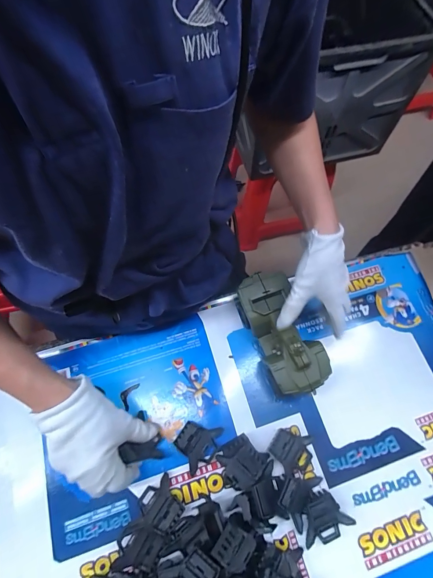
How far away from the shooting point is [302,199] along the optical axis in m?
0.38

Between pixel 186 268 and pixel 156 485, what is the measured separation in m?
0.29

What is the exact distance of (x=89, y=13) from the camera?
0.475ft

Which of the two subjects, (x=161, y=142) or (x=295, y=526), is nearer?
(x=161, y=142)

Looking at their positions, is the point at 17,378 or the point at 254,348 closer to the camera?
the point at 17,378

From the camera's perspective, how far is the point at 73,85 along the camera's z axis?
15.4cm

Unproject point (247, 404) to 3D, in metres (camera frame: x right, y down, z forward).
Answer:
(0.046, 0.171, 0.453)

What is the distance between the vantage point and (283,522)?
39.0 cm

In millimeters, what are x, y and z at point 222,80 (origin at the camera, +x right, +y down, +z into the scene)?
(5, -127, 193)

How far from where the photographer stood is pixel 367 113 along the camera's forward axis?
0.80 m

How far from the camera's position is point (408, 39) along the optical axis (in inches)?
25.76

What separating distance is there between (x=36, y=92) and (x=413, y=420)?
0.56 meters

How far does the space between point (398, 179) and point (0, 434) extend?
1.78 meters

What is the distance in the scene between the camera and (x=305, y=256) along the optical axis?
38.2 cm

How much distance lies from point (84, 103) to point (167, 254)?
16.2cm

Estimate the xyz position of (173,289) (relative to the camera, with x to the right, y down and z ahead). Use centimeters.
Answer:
(-5.1, 0.2, 38.5)

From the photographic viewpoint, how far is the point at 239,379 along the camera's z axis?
46.7cm

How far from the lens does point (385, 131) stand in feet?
2.90

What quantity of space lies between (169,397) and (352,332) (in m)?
0.32

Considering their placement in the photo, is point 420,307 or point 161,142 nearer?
point 161,142

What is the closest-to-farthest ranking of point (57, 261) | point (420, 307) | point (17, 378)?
point (57, 261)
point (17, 378)
point (420, 307)

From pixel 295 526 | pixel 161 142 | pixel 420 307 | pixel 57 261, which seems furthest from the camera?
pixel 420 307

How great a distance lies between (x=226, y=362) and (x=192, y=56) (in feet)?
1.28
